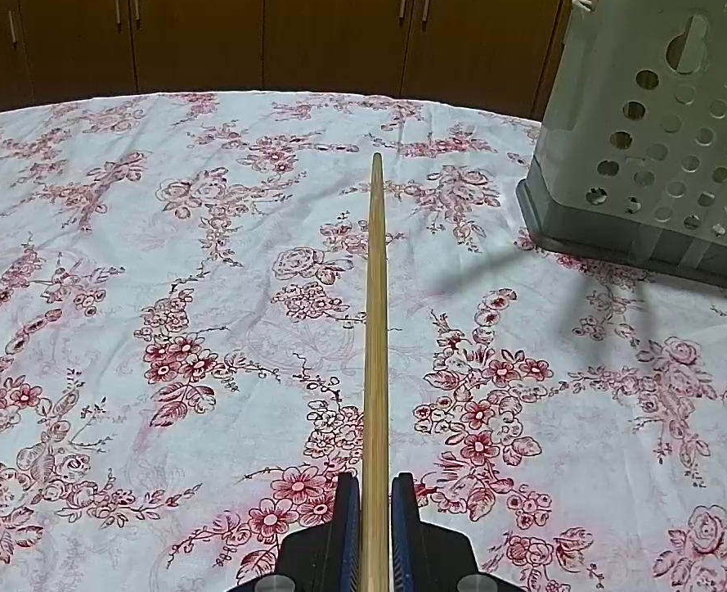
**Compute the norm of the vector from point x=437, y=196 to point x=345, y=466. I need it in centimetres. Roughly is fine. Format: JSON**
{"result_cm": 14}

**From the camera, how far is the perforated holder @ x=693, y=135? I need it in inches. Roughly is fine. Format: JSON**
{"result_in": 6}

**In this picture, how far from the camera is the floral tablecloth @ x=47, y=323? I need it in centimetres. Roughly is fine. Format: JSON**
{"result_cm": 16}

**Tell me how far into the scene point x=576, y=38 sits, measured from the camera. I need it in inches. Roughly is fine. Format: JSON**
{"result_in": 7}

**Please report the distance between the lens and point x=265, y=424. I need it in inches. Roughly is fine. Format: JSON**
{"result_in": 5}

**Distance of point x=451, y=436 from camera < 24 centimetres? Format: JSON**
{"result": true}

